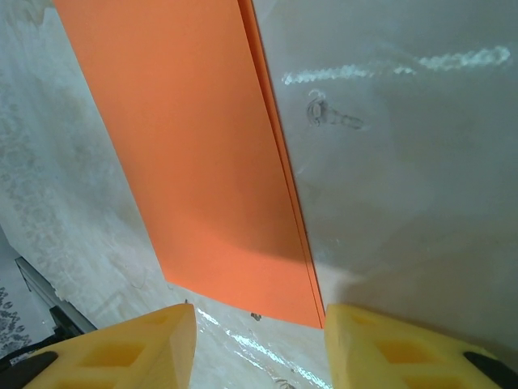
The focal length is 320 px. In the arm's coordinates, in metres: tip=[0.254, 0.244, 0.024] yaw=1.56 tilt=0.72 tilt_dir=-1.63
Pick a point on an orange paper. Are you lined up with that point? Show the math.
Orange paper: at (167, 65)
Going straight down, the gripper lands at: (292, 291)
Offset right in the picture ≈ -0.052 m
Offset up in the picture ≈ 0.067 m
Picture right, in the arm's axes = (cos(yaw), sin(yaw)) = (cos(1.56), sin(1.56)) = (0.011, 1.000)
Picture up, in the arm's axes = (-sin(yaw), cos(yaw)) = (-1.000, 0.011)
Move = offset right · picture right + offset up · picture up = -0.052 · (0.011, 1.000) + 0.067 · (-1.000, 0.011) = (-0.068, -0.051) m
Goal = tip + move = (0.254, 0.244) + (-0.068, -0.051) = (0.186, 0.193) m
Distance to move = √((-0.068)² + (-0.051)²) = 0.085 m
Lined up (within 0.02 m)? 0.085 ≥ 0.02, so no
